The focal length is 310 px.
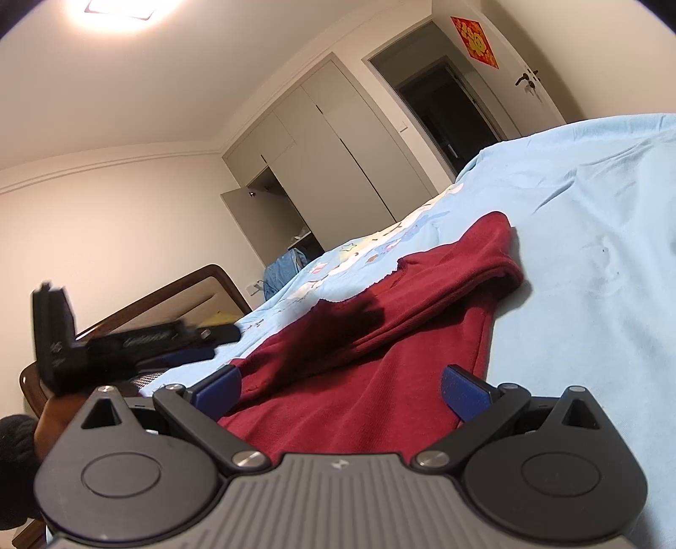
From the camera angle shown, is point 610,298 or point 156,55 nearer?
point 610,298

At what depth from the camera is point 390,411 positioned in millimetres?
160

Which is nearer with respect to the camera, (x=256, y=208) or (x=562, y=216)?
(x=562, y=216)

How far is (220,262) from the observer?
2797mm

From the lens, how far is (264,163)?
126.71 inches

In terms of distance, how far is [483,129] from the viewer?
11.624 feet

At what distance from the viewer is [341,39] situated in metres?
2.368

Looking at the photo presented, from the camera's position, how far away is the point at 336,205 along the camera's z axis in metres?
3.052

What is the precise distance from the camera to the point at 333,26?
2327mm

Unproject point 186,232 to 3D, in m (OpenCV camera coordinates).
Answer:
(-1.445, -0.543, 2.614)

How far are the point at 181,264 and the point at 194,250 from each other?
0.229 metres

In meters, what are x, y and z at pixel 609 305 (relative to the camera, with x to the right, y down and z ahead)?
(0.124, 0.007, 0.106)

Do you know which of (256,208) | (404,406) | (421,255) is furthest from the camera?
(256,208)

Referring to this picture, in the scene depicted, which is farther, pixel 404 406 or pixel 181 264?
pixel 181 264

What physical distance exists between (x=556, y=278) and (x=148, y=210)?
2973 mm

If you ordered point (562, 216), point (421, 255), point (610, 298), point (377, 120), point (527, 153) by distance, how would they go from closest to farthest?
point (610, 298) < point (562, 216) < point (421, 255) < point (527, 153) < point (377, 120)

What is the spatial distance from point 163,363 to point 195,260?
8.782ft

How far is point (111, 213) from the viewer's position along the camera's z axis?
2.030 meters

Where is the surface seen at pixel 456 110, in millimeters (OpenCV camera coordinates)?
(1579, -2501, 3595)

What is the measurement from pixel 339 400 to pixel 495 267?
135 mm

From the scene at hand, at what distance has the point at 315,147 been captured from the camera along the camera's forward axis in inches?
114.82

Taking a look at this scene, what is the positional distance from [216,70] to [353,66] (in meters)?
1.302

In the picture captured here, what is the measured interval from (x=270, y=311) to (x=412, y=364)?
121.9 centimetres
